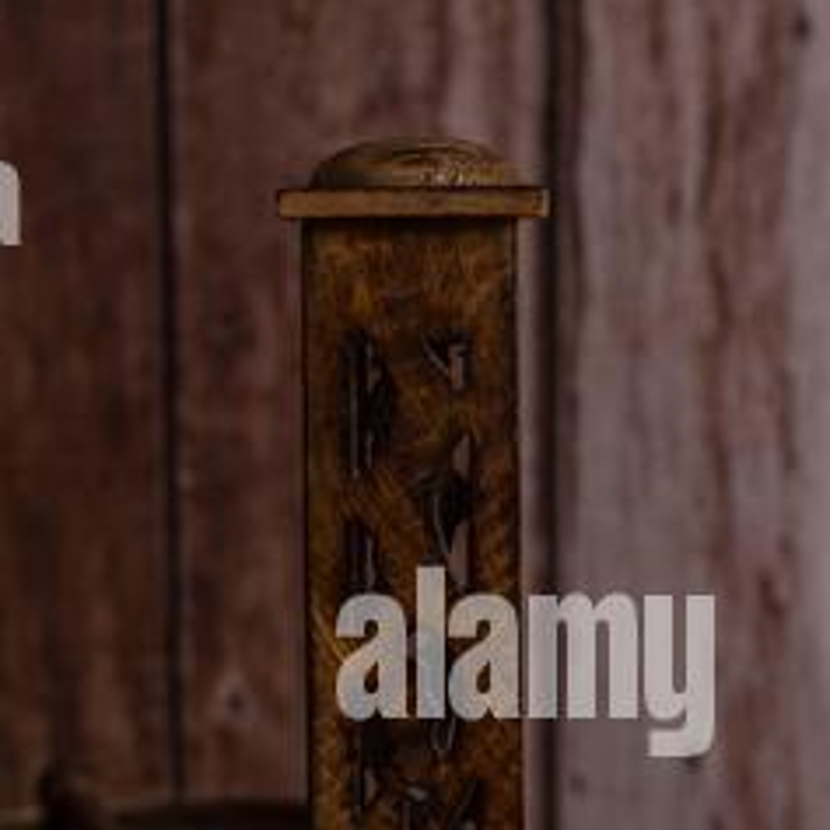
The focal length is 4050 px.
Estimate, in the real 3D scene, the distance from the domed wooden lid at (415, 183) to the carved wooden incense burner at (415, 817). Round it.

The distance separating the domed wooden lid at (415, 183) and the carved wooden incense burner at (415, 817) is roughly 14cm.

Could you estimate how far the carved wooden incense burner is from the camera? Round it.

The camera sees the carved wooden incense burner at a depth of 93cm.

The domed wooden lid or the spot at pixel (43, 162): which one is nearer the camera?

Of the domed wooden lid and the spot at pixel (43, 162), the lower depth value goes to the domed wooden lid.

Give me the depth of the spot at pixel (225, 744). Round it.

In camera coordinates, the spot at pixel (225, 744) has a depth of 129cm.

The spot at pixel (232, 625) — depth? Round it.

The spot at pixel (232, 625) is at a depth of 129cm.

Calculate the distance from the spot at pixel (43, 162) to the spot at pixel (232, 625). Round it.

Measured in 3D, the distance from the spot at pixel (43, 162) to the spot at pixel (232, 625) is 16cm.

